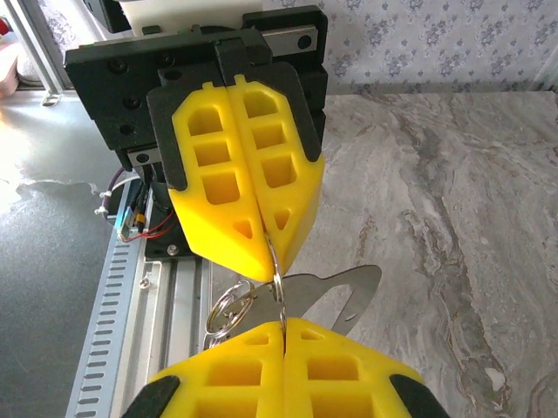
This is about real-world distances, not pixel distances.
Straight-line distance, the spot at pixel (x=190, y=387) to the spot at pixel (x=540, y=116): 815 mm.
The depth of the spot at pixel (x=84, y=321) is 368 mm.
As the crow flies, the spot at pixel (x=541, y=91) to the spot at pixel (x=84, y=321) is 916 mm.
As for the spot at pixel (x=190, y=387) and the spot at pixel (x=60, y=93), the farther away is the spot at pixel (x=60, y=93).
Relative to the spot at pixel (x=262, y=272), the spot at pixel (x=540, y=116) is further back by 551 mm.
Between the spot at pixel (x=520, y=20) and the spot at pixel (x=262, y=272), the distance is 819 mm.
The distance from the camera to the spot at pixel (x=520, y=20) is 651 mm.
